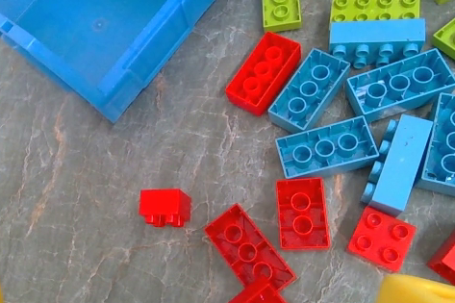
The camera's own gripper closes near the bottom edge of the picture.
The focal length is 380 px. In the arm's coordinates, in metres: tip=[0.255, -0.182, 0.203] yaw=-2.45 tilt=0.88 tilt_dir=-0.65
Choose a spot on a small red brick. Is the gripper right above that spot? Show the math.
Small red brick: at (165, 206)
Where the gripper would land: (258, 300)
Offset right in the image ≈ -0.064 m
Offset up in the image ≈ 0.066 m
Image right, in the arm's axes = (cos(yaw), sin(yaw)) = (cos(-2.45), sin(-2.45)) = (-0.770, -0.638)
Image up, in the arm's axes = (-sin(yaw), cos(yaw)) = (0.638, -0.770)
Move = offset right × image right + offset up × image up = -0.064 × (-0.770, -0.638) + 0.066 × (0.638, -0.770) = (0.091, -0.010) m
Target = tip + move = (0.255, -0.182) + (0.091, -0.010) = (0.346, -0.192) m
Length of the move = √(0.091² + (-0.010)²) = 0.092 m
Lined up (within 0.02 m)? 0.092 ≥ 0.02, so no
